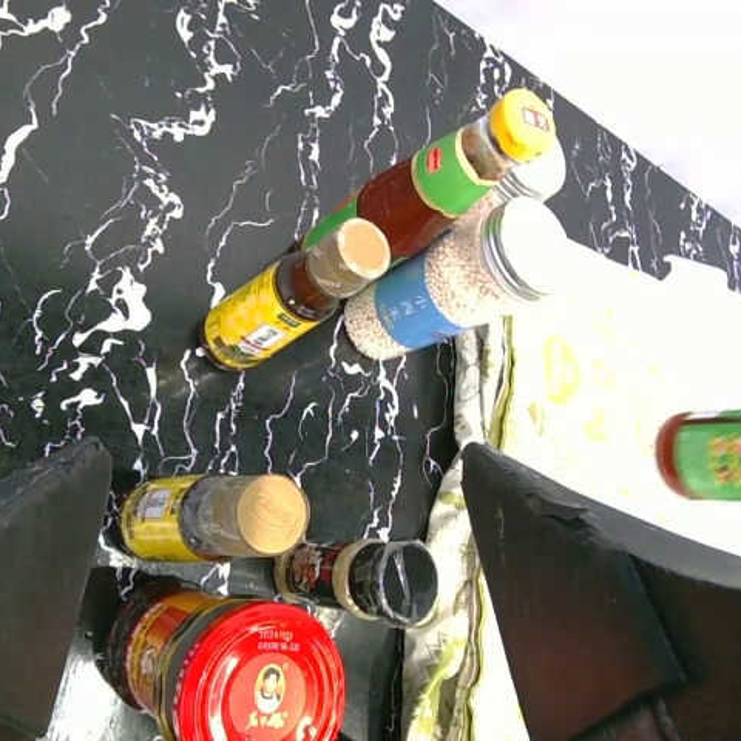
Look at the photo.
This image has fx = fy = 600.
Please check if the fingers are aligned to the crowded white-lidded jar at (505, 258) within 50 mm. Yes or no?
No

Need the left-right offset of the red-capped jar at (221, 667) wrt the fingertips. Report lengths in millimetres.
Left 24 mm

Estimate how far from the lens the crowded white-lidded jar at (505, 258) is. Report lengths in millimetres.
~313 mm

Can you tell how far the red-capped jar at (221, 667) is from the camera? Report lengths in millimetres.
~208 mm

